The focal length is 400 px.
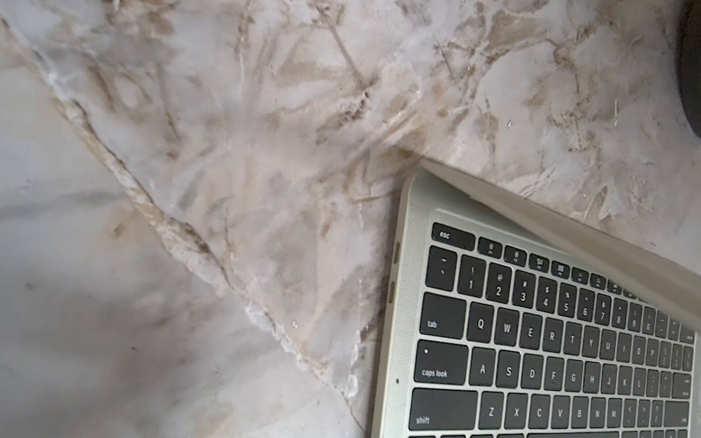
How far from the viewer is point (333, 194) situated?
6.21 inches

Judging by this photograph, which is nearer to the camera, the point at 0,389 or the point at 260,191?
the point at 0,389

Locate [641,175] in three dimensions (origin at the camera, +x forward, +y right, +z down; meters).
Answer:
(0.305, 0.191, -0.023)

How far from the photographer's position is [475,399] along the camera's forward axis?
0.618 ft

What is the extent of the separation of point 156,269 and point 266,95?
0.222 feet

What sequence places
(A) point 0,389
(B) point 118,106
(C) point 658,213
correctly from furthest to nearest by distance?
(C) point 658,213 > (B) point 118,106 > (A) point 0,389

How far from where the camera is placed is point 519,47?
0.235m

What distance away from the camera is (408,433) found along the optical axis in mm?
164

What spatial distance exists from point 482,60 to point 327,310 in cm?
14.0

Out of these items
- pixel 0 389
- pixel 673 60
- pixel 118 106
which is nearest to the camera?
pixel 0 389

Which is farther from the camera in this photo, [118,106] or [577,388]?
[577,388]

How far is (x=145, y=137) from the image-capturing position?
12.0 centimetres

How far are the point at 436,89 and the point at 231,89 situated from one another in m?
0.097

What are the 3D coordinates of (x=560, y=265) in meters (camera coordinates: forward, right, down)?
(0.233, 0.111, 0.025)

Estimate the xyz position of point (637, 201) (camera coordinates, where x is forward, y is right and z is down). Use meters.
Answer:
(0.299, 0.187, -0.007)

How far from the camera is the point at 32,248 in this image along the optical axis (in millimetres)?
99

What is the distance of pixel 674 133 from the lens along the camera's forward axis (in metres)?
0.335

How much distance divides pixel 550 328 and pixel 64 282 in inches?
8.82

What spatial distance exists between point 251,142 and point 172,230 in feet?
0.129

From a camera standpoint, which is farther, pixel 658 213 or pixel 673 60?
pixel 673 60

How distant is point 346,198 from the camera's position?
0.162 meters

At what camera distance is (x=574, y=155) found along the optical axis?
259 millimetres

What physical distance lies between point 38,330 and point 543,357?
0.224 meters
